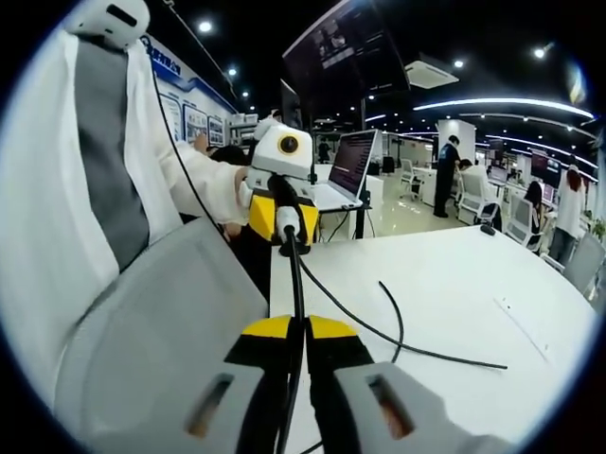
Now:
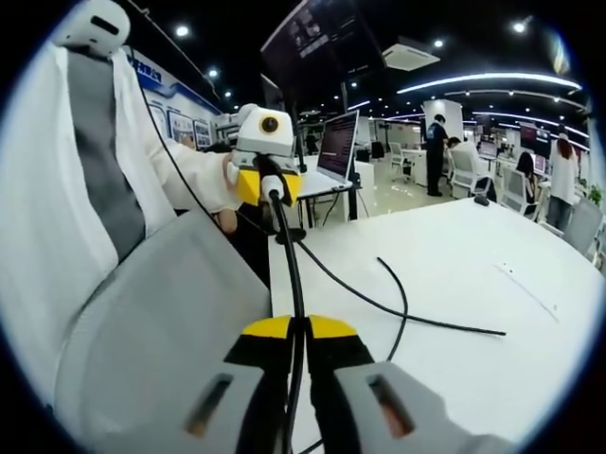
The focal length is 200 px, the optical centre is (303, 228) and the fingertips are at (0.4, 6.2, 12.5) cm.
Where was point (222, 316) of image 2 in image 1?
[221, 327]
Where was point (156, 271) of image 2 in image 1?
[158, 281]
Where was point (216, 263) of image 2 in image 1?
[219, 274]
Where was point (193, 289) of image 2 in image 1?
[195, 300]
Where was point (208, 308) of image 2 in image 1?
[208, 319]
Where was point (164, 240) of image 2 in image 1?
[168, 248]
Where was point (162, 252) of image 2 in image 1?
[166, 260]
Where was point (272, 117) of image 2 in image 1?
[292, 137]
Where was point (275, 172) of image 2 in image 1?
[291, 202]
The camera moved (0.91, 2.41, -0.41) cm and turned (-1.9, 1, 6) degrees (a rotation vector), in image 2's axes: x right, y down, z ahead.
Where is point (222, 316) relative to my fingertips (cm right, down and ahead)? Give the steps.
In image 1: (221, 327)
Lens distortion: too large to triangulate
Depth by eye ≈ 26.9 cm
Right of the camera ≈ -12.6 cm
Down from the camera ≈ 13.7 cm
Offset = (right, down, depth) - fingertips = (-12.6, 13.7, 26.9) - (0.4, 6.2, 12.5) = (-13.0, 7.5, 14.4) cm
Between the fingers? no
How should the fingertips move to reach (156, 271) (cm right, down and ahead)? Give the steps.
In image 1: (158, 281)
Lens distortion: too large to triangulate
Depth by eye ≈ 19.9 cm
Right of the camera ≈ -18.6 cm
Down from the camera ≈ 5.6 cm
Offset = (right, down, depth) - fingertips = (-18.6, 5.6, 19.9) - (0.4, 6.2, 12.5) = (-19.0, -0.6, 7.4) cm
Between the fingers? no
